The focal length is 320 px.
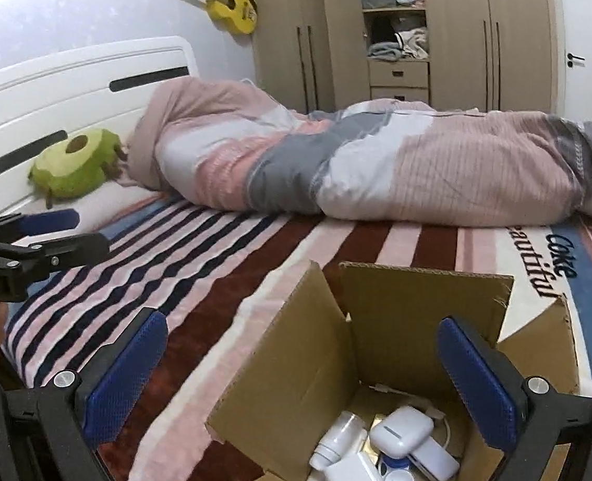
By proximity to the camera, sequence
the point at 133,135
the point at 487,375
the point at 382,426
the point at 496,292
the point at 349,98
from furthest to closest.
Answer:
the point at 349,98 → the point at 133,135 → the point at 382,426 → the point at 496,292 → the point at 487,375

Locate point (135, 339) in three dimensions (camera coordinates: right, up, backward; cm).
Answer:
(-5.1, -3.2, -9.0)

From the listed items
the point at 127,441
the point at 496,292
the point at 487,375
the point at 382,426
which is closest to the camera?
the point at 487,375

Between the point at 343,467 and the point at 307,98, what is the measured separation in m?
2.31

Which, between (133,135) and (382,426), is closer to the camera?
(382,426)

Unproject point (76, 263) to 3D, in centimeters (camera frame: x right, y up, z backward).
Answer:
(-13.0, -1.6, -15.9)

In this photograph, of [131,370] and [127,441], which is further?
[127,441]

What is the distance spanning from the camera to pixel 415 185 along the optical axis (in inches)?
23.01

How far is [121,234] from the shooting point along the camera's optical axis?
0.75 meters

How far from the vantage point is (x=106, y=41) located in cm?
110.4

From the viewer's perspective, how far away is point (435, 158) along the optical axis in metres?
0.58

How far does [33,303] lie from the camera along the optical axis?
0.51m

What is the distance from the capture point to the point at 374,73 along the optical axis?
189.0 centimetres

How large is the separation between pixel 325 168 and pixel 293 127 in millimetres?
560

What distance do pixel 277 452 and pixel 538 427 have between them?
0.19 metres

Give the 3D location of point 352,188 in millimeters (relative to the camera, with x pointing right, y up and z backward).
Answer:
(110, 101, -618)

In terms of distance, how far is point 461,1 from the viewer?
1329 mm

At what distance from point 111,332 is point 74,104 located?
3.524 ft

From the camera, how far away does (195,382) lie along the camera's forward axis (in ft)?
1.19

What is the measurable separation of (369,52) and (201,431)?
7.188 feet

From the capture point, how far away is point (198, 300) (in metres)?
0.50

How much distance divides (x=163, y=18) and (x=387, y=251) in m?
1.75

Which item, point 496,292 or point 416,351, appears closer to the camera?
point 496,292
